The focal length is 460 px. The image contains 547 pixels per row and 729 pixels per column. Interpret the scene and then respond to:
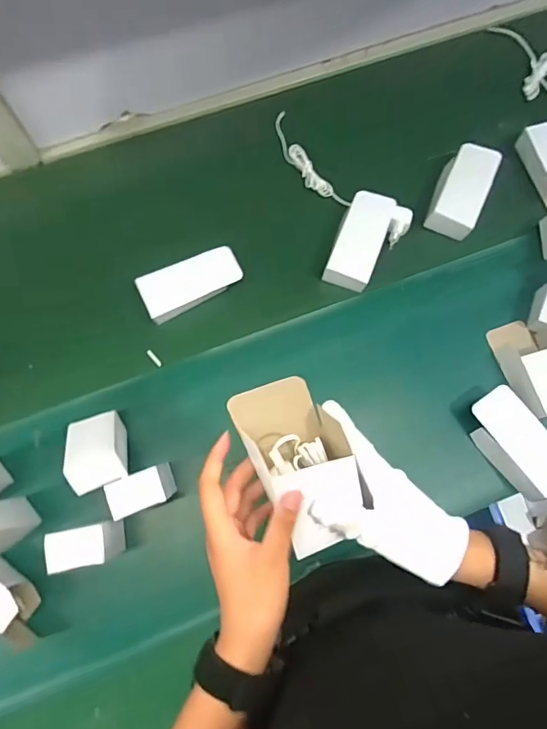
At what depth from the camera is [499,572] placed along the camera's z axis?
339mm

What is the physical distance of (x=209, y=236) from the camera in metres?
0.823

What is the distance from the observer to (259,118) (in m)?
0.769

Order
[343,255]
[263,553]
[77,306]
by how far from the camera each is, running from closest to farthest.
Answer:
[263,553] < [343,255] < [77,306]

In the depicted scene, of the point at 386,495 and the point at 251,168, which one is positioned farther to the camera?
the point at 251,168

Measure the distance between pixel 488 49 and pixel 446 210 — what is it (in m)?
0.371

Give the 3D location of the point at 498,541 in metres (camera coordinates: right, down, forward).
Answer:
(0.170, 0.134, 0.351)

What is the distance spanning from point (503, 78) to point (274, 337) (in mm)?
618

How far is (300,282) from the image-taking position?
780 mm

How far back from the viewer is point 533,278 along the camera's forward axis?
72.6cm

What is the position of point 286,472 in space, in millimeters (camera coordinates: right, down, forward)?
(10, 85, 365)

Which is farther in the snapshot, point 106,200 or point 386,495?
point 106,200

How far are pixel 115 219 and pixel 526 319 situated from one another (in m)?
0.695

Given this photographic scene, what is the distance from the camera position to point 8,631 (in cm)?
54.0

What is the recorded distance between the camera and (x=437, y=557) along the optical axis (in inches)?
13.90

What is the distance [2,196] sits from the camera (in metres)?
0.715

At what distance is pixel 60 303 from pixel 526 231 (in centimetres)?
77.3

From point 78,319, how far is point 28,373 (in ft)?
0.389

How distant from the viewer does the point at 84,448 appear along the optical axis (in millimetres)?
585

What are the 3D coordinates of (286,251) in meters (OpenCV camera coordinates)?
(0.022, -0.192, 0.788)

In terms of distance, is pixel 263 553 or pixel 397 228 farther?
pixel 397 228

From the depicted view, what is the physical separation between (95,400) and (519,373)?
60.3cm

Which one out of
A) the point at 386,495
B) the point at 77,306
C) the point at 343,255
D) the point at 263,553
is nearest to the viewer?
the point at 263,553
